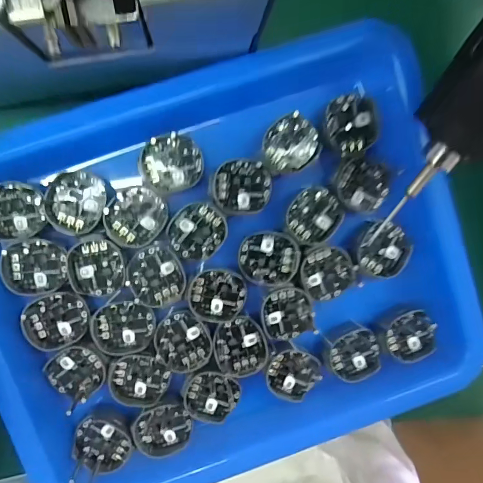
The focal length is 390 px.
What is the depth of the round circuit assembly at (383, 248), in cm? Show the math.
Edges: (379, 220), (379, 278)
Physical size ≈ 2.8 cm
Size in pixels = 278 − 220 = 58 px
Distance = focal length × physical size ÷ size in pixels = 390 × 2.8 ÷ 58 = 18.8 cm
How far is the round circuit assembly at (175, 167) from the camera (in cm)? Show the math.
Edges: (138, 164), (204, 164)
Physical size ≈ 3.0 cm
Size in pixels = 204 − 138 = 66 px
Distance = focal length × physical size ÷ size in pixels = 390 × 3.0 ÷ 66 = 17.7 cm
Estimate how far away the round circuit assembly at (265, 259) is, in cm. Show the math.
Edges: (238, 258), (301, 258)
Physical size ≈ 2.9 cm
Size in pixels = 301 − 238 = 63 px
Distance = focal length × physical size ÷ size in pixels = 390 × 2.9 ÷ 63 = 18.0 cm
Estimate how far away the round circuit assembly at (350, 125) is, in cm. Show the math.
Edges: (350, 93), (350, 156)
Physical size ≈ 3.0 cm
Size in pixels = 156 − 93 = 63 px
Distance = focal length × physical size ÷ size in pixels = 390 × 3.0 ÷ 63 = 18.6 cm
